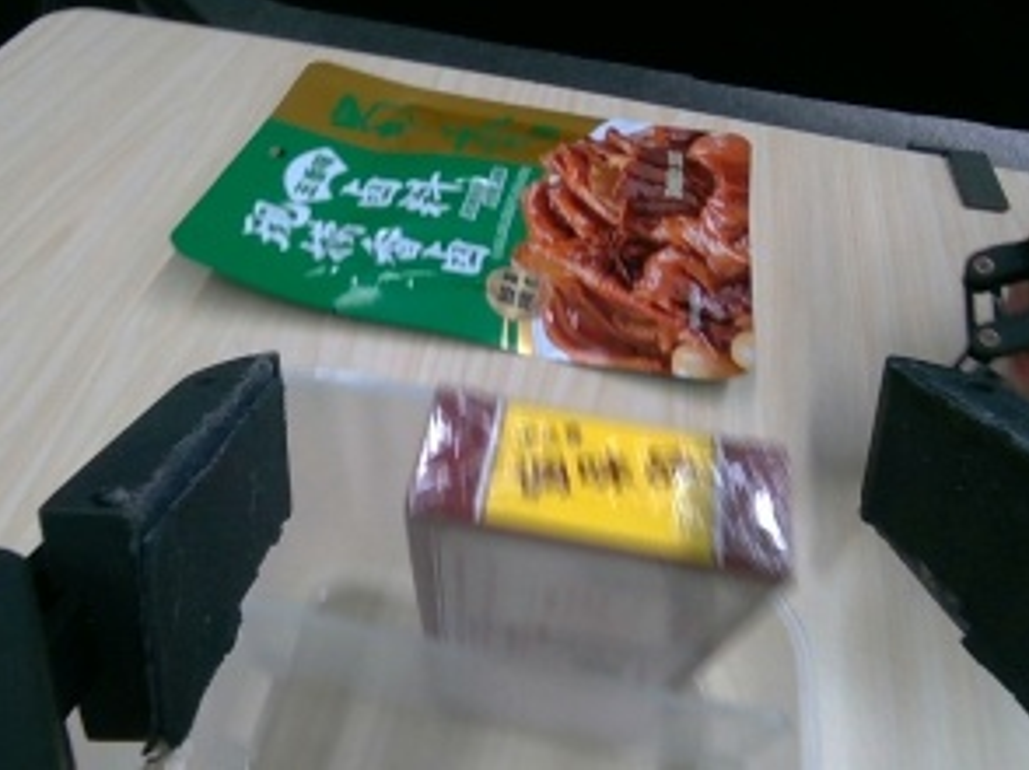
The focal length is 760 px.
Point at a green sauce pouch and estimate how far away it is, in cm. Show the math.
Location: (530, 232)
Edges: (222, 173), (746, 265)
Apparent size = √((746 − 222)² + (265 − 173)²) = 532 px
True size ≈ 22.7 cm
Depth = focal length × true size / apparent size = 760 × 22.7 / 532 = 32.4 cm
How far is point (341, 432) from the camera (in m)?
0.180
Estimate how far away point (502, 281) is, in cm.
30.2
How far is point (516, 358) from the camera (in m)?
0.293
